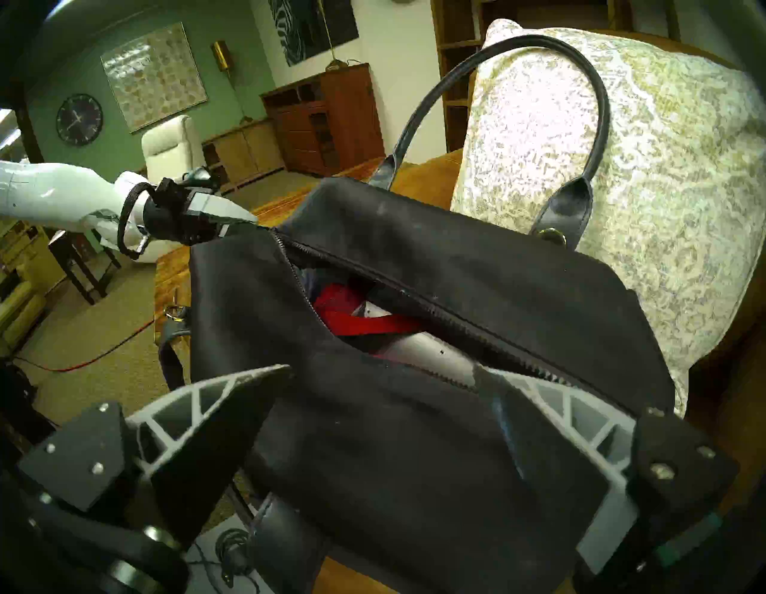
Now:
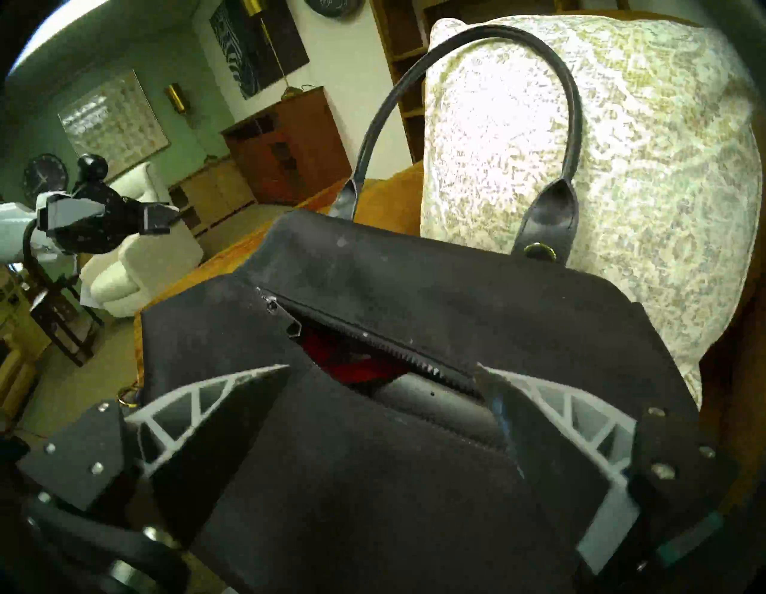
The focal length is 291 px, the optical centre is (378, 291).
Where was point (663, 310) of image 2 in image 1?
[659, 311]
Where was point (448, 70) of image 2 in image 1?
[499, 68]
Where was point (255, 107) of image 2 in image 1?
[299, 75]
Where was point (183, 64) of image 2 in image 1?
[232, 23]
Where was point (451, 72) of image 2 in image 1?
[502, 70]
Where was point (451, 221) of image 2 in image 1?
[481, 206]
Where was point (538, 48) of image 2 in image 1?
[581, 63]
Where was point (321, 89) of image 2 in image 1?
[366, 66]
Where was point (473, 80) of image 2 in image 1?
[522, 81]
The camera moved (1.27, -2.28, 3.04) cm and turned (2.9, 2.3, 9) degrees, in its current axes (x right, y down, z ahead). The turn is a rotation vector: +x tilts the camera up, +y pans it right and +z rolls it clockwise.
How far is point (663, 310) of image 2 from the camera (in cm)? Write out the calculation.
Match in image 1: (659, 311)
Lens distortion: too large to triangulate
Estimated depth: about 18.2 cm
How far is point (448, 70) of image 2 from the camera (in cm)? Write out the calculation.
Match in image 1: (499, 68)
Lens distortion: too large to triangulate
Estimated depth: about 29.8 cm
